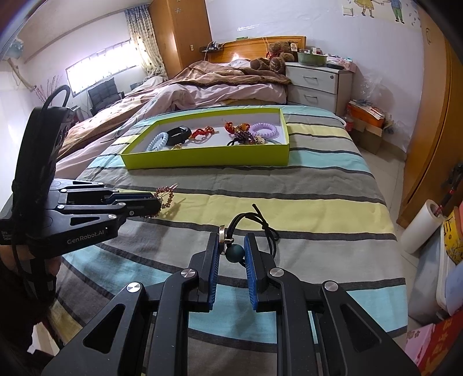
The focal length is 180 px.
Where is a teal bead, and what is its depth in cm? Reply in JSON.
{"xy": [235, 252], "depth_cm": 11.9}
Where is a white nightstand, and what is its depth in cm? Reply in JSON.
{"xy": [323, 88], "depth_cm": 86.9}
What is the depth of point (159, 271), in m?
0.146
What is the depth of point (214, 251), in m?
0.100
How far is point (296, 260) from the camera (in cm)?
13.9
